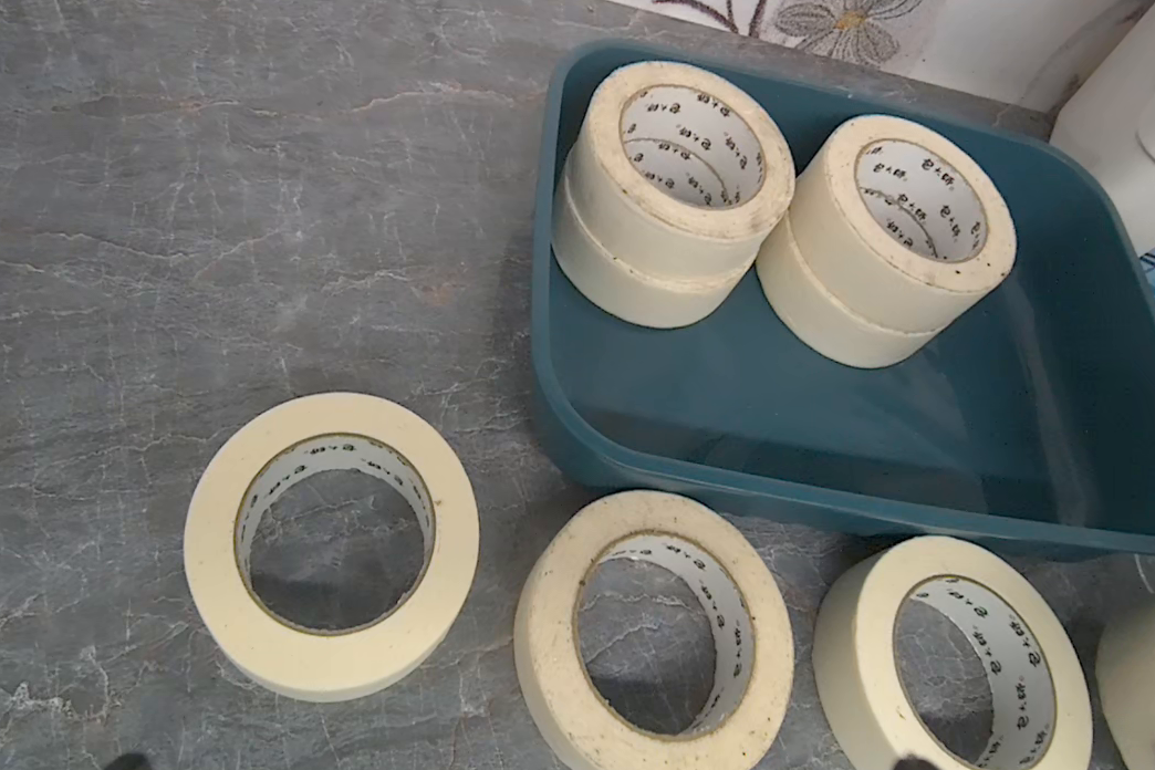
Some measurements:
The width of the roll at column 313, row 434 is 4.5 in.
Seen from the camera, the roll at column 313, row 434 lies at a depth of 12.5 in.
